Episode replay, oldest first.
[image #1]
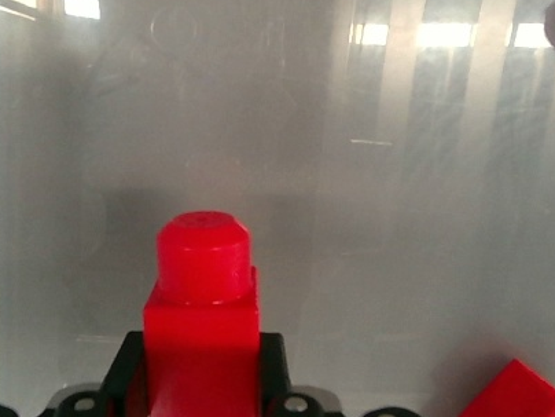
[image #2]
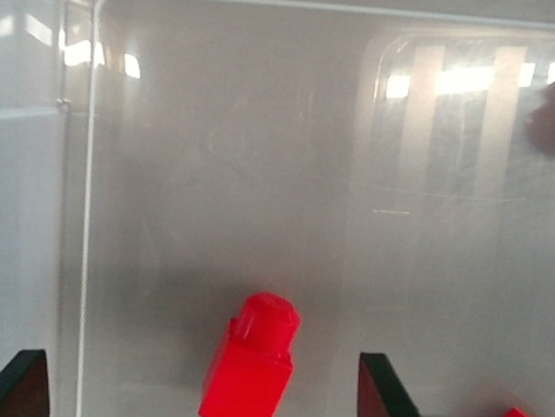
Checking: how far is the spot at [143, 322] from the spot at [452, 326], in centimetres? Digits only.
15.3
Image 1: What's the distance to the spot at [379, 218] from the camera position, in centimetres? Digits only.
21.6
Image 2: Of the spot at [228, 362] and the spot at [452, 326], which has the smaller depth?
spot at [228, 362]
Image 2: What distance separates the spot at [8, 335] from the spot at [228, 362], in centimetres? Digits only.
12.2
